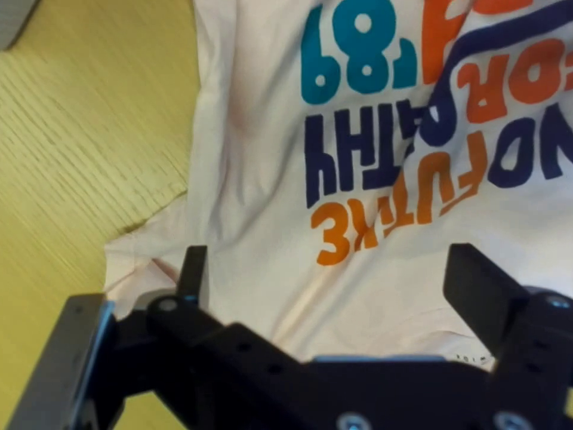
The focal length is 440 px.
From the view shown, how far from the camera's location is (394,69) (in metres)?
0.257

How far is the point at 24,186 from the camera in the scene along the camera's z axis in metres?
0.282

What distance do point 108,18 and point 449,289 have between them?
0.787 ft

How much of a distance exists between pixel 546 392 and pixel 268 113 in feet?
0.712

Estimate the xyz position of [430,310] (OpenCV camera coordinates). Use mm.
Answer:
(93, 62, 293)

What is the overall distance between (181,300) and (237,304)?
18.9 cm

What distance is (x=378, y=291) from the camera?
11.53 inches

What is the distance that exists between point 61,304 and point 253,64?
0.215 metres

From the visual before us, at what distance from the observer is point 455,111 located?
257mm

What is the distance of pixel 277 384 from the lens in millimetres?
80

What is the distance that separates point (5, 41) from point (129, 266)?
0.157 meters

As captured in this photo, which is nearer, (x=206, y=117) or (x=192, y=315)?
(x=192, y=315)

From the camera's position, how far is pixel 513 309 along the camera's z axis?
0.423ft

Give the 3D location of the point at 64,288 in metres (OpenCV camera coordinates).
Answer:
(-0.158, 0.052, 0.301)

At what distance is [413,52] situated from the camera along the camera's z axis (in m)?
0.254

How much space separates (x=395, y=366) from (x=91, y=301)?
75 millimetres

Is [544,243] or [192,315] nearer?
[192,315]

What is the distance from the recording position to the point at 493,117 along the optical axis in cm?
26.0

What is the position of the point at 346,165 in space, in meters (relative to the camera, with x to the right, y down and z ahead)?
(0.036, -0.031, 0.273)

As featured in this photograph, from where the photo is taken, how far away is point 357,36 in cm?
25.4

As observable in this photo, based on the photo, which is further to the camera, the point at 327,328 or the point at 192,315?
the point at 327,328
